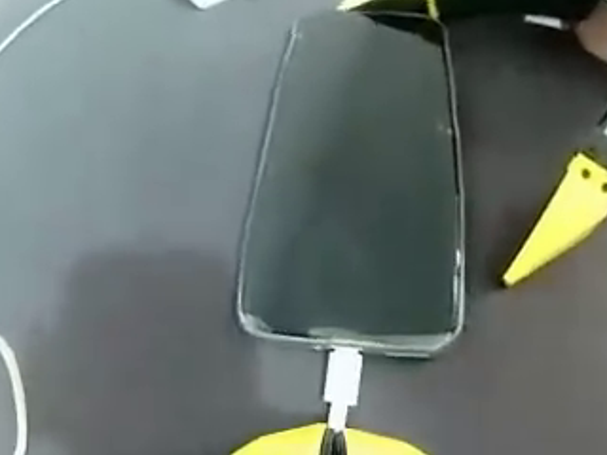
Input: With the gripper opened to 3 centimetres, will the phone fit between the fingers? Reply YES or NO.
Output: NO
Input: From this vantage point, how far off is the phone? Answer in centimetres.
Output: I'd say 13.6 centimetres.
